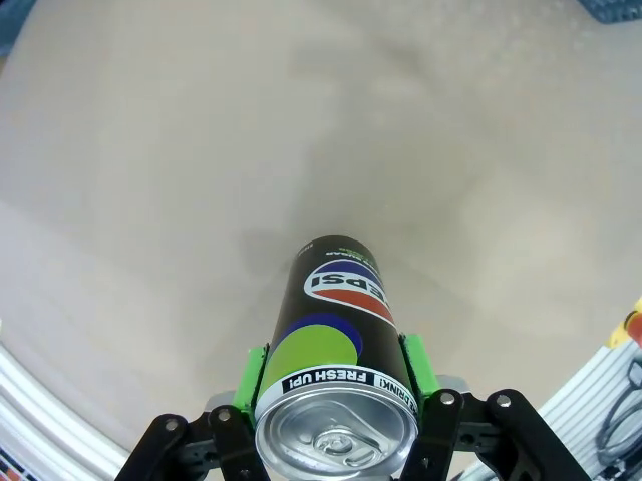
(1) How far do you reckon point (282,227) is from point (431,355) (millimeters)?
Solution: around 148 mm
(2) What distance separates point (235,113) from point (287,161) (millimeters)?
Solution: around 46 mm
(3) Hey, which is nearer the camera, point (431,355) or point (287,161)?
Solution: point (287,161)
